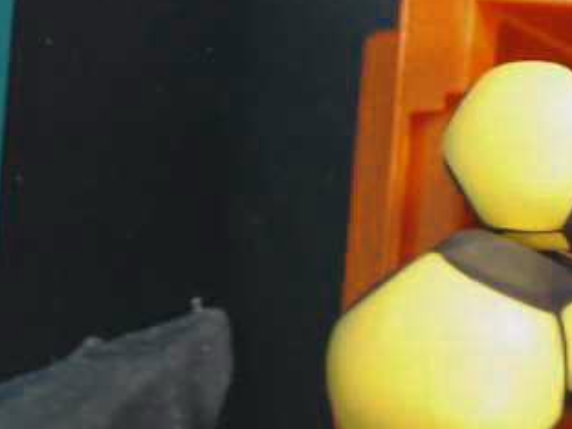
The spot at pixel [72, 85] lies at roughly 33.3 cm from the camera.
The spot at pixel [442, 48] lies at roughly 20.1 cm from the camera.
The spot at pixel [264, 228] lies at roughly 41.3 cm from the camera.
